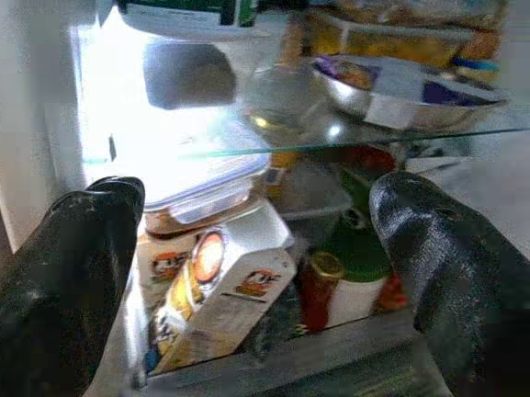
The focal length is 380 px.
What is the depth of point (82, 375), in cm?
6.6
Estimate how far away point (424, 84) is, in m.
0.301
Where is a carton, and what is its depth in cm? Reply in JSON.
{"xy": [239, 267], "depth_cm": 32.5}
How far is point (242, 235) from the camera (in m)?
0.336
